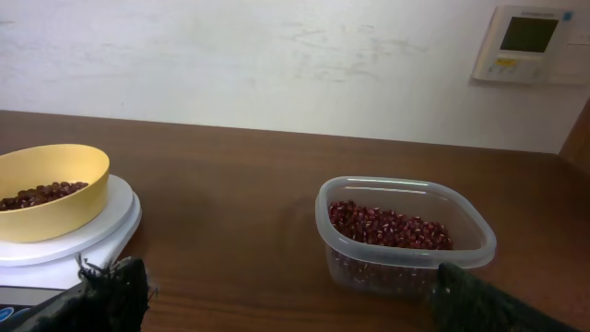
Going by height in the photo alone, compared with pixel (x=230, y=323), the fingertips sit higher.
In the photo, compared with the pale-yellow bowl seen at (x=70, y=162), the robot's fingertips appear lower.
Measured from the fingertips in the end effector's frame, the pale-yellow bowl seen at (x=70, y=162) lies 0.251 m to the left, 0.065 m down and 0.231 m forward.
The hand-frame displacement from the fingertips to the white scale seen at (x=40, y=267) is 0.225 m to the left, 0.121 m down and 0.128 m forward.
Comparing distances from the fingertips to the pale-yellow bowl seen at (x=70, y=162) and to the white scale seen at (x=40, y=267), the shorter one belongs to the white scale.
